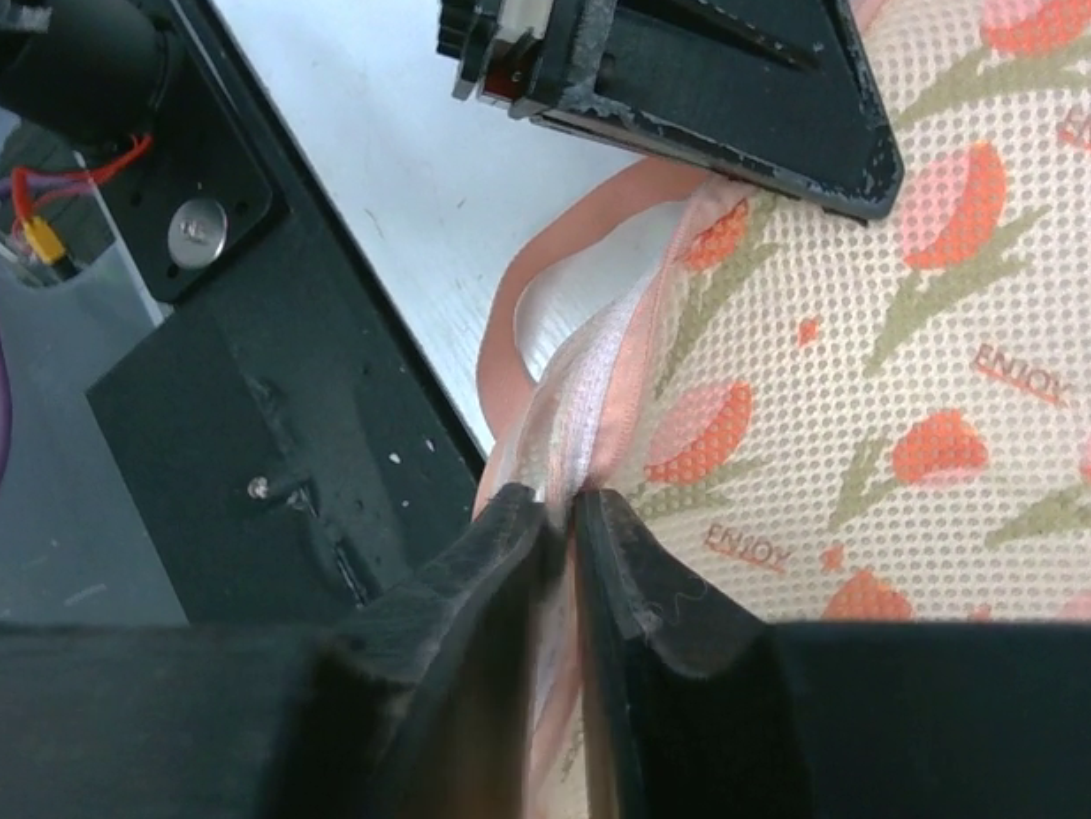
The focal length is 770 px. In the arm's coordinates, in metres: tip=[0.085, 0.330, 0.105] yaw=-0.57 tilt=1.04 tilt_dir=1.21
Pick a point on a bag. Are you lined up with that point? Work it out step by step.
Bag: pixel (961, 409)
Spot straight below the gripper: (574, 501)
Gap right in the image ≈ 0.078 m
Gap up in the image ≈ 0.021 m
Image right, in the arm's axes = (cos(yaw), sin(yaw)) = (cos(-0.57), sin(-0.57)) = (0.842, -0.540)
Image up, in the arm's axes = (-sin(yaw), cos(yaw)) = (0.540, 0.842)
Move = gap right × image right + gap up × image up = 0.078 × (0.842, -0.540) + 0.021 × (0.540, 0.842) = (0.077, -0.024) m
New position = tip + move = (0.085, 0.330) + (0.077, -0.024) = (0.162, 0.306) m
Distance to move = √(0.077² + (-0.024)²) = 0.081 m
Lined up (within 0.02 m)? 0.081 ≥ 0.02, so no
